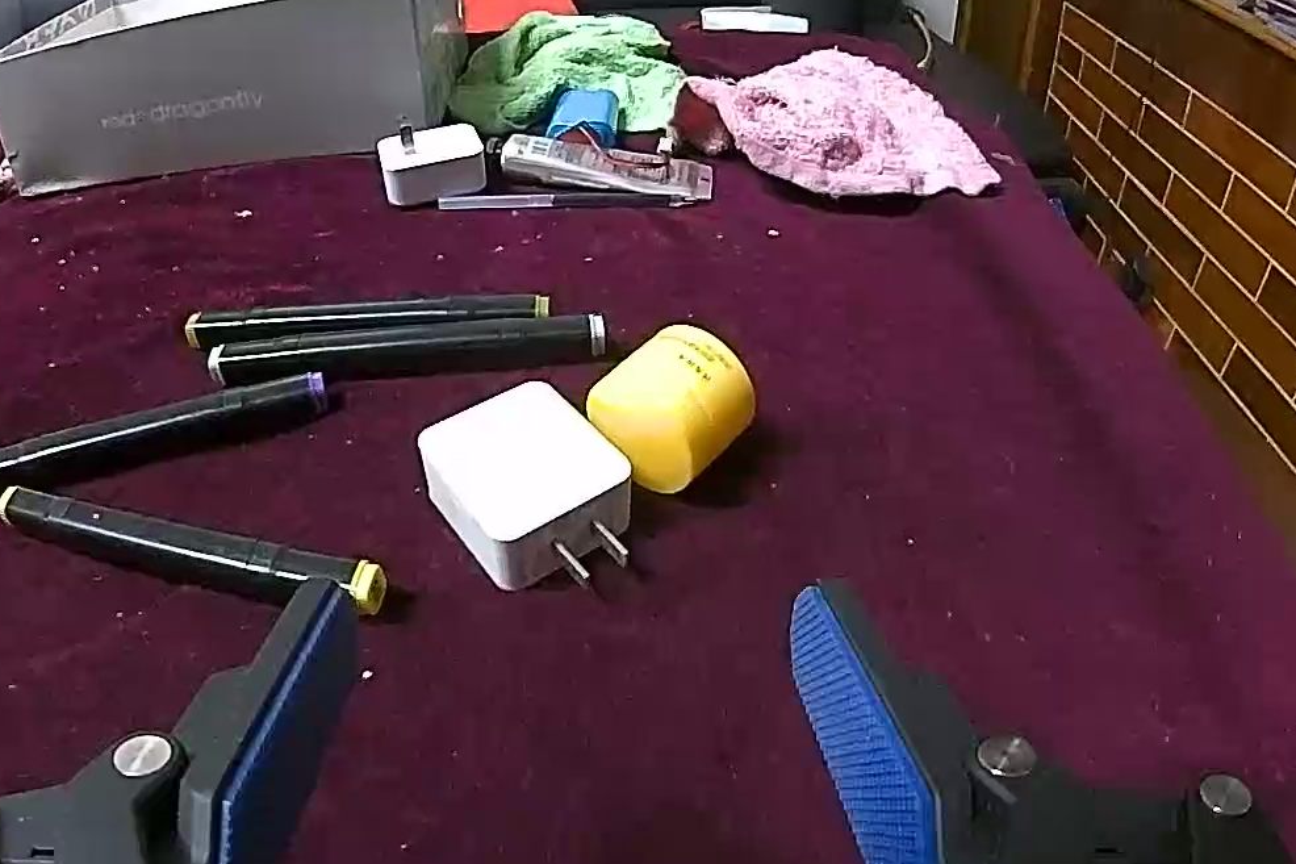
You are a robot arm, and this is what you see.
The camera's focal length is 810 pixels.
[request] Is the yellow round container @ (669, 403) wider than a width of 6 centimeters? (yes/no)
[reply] no
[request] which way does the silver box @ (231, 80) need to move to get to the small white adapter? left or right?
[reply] right
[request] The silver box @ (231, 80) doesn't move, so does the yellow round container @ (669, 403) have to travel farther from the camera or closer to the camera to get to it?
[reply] farther
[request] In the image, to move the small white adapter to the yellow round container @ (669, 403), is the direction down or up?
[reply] down
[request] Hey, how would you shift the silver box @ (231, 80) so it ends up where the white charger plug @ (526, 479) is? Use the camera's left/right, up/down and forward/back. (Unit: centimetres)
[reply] 16.8 right, 18.8 down, 17.0 back
